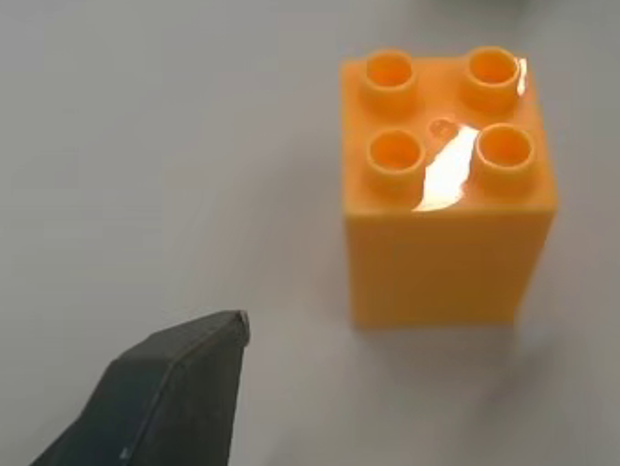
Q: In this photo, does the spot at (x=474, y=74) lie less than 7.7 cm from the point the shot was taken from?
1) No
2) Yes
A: 1
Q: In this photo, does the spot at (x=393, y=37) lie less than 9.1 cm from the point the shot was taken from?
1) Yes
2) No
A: 2
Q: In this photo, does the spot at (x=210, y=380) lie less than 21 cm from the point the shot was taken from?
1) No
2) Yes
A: 2
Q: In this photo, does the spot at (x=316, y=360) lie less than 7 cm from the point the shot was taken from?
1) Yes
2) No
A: 2
